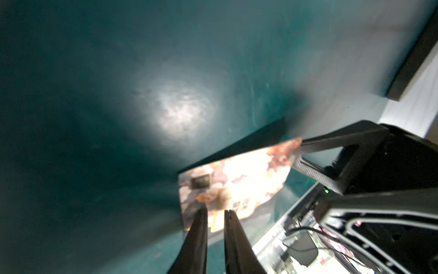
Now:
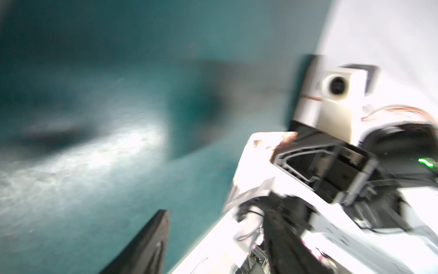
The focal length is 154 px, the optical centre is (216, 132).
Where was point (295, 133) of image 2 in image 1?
moved
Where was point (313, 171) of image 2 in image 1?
moved
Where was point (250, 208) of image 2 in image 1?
[305, 214]
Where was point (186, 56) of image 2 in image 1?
out of view
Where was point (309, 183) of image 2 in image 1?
moved
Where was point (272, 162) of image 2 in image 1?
moved
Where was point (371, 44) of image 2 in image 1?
out of view
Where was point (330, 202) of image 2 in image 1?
moved
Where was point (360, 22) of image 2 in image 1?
out of view
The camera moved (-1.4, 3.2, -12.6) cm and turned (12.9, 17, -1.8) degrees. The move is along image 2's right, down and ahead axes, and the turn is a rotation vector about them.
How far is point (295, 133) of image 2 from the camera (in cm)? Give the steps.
Same point in image 1: it moved, so can't triangulate
Depth ≈ 19.8 cm
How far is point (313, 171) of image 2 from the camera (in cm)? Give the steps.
Same point in image 1: it moved, so can't triangulate
Depth ≈ 18.5 cm
